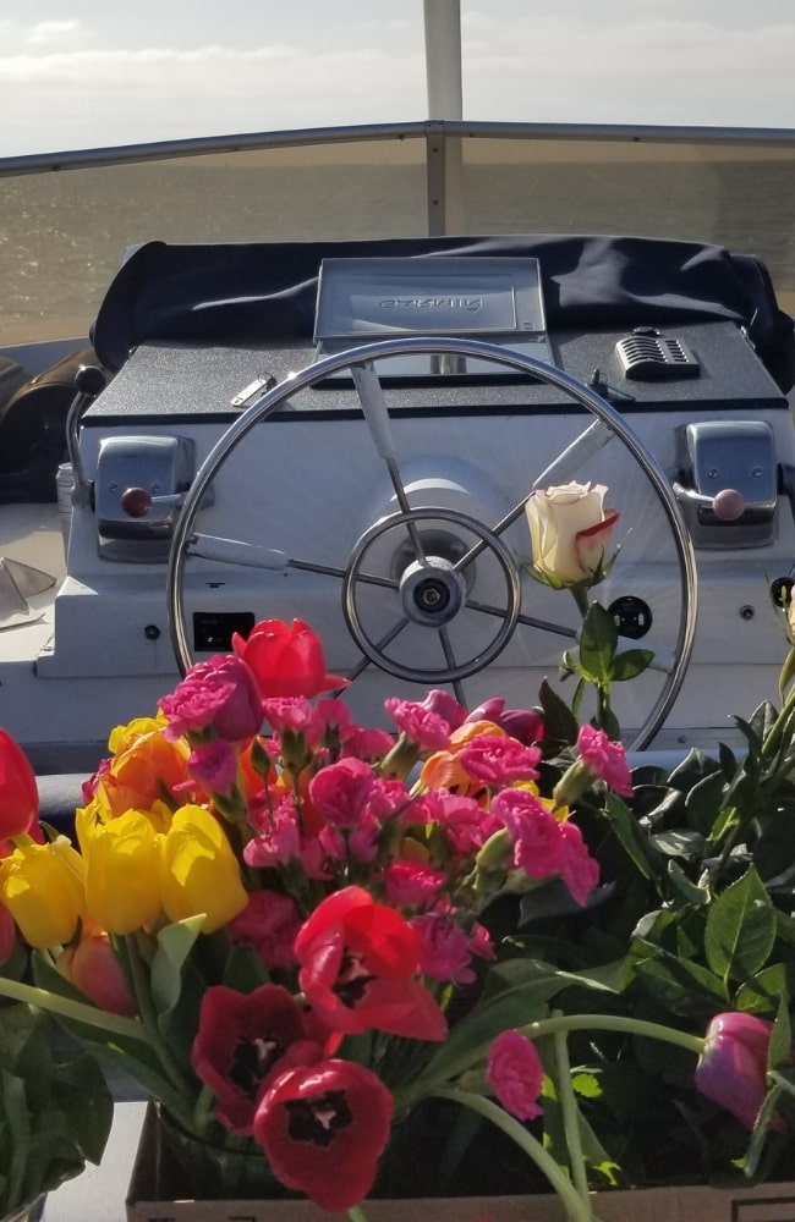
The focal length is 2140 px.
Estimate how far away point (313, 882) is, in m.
1.17
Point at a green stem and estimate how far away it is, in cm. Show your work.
Position in the image: (569, 1113)
Endpoints: (557, 1011), (584, 1199)
Size in the image = sqrt((584 - 557)**2 + (1199 - 1011)**2) = 190 px
Real size ~ 10.0 cm
Distance = focal length * real size / size in the image = 2140 * 10.0 / 190 = 112.6 cm
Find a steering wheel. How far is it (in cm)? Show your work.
Position in the image: (434, 534)
Endpoints: (185, 497), (695, 571)
Size in the image = sqrt((695 - 185)**2 + (571 - 497)**2) = 515 px
Real size ~ 60.6 cm
Distance = focal length * real size / size in the image = 2140 * 60.6 / 515 = 251.8 cm
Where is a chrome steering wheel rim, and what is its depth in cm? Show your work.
Position in the image: (497, 358)
Endpoints: (218, 442), (687, 530)
Size in the image = sqrt((687 - 218)**2 + (530 - 442)**2) = 477 px
Real size ~ 55.4 cm
Distance = focal length * real size / size in the image = 2140 * 55.4 / 477 = 248.5 cm
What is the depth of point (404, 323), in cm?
340.7
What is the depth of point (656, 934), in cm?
124.3
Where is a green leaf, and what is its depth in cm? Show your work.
Position in the image: (500, 1013)
Endpoints: (422, 1074), (569, 972)
Size in the image = sqrt((569 - 422)**2 + (1074 - 972)**2) = 179 px
Real size ~ 9.7 cm
Distance = focal length * real size / size in the image = 2140 * 9.7 / 179 = 116.0 cm
